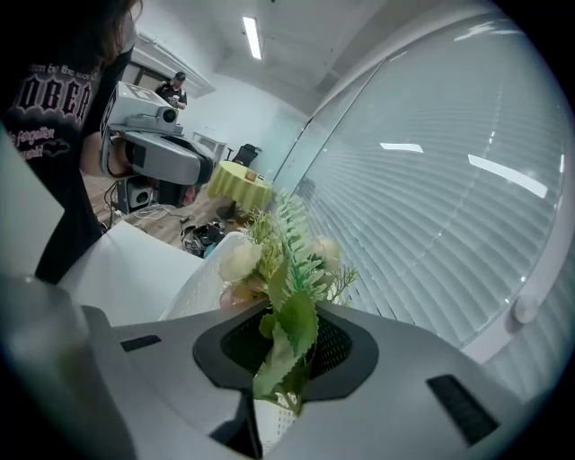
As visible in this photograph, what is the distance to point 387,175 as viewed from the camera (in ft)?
0.992

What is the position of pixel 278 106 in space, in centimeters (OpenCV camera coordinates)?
(-27.0, -344.8, 301.0)

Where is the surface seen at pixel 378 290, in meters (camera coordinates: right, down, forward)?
(0.169, 0.113, 0.216)

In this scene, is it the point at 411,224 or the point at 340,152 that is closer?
the point at 411,224

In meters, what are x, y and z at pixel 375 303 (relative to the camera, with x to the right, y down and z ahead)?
(0.161, 0.135, 0.208)

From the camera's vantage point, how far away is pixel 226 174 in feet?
4.803

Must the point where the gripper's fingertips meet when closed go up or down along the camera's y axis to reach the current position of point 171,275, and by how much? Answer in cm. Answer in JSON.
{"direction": "down", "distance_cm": 6.9}

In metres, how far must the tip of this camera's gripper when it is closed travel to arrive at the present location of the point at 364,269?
0.239

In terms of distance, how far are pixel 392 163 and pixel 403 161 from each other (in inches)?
1.47

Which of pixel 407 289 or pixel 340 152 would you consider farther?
pixel 340 152

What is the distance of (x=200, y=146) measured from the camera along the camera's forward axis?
0.116 meters

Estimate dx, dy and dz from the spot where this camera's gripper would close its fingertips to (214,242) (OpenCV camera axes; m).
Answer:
(-0.776, 0.072, 1.219)

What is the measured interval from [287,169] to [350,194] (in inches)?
69.10

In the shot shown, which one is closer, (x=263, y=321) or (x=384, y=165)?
(x=263, y=321)

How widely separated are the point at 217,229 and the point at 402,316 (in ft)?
5.240

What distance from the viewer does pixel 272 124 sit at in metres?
3.217

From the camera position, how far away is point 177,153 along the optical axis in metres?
0.079

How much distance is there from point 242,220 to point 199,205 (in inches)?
27.14

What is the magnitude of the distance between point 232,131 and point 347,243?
4.166 m

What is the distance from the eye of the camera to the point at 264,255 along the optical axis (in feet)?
0.333

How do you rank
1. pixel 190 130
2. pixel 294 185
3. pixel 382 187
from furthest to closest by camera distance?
pixel 190 130, pixel 294 185, pixel 382 187

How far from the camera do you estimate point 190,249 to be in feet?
3.948

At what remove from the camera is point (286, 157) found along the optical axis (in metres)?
3.732

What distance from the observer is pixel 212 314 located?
67 mm

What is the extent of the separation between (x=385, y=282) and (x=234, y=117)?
443.4 centimetres

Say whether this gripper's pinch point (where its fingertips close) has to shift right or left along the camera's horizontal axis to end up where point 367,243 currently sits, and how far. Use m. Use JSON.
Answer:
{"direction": "right", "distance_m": 0.190}

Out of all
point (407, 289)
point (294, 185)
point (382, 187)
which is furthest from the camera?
point (294, 185)
